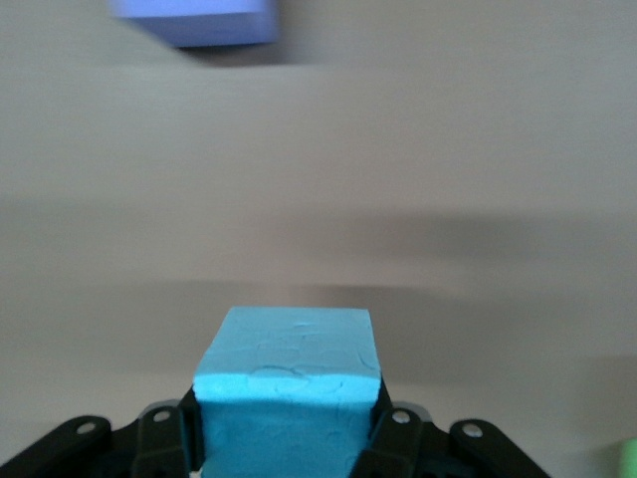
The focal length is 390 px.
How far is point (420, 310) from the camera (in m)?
0.269
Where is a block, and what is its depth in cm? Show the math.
Location: (286, 385)
Opposite edges: (194, 392), (378, 392)
Span in the image = 378 - 194 = 184 px
Real span ~ 5.9 cm
Depth = focal length * real span / span in the image = 390 * 5.9 / 184 = 12.5 cm
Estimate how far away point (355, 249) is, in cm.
26.0
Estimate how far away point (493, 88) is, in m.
0.232
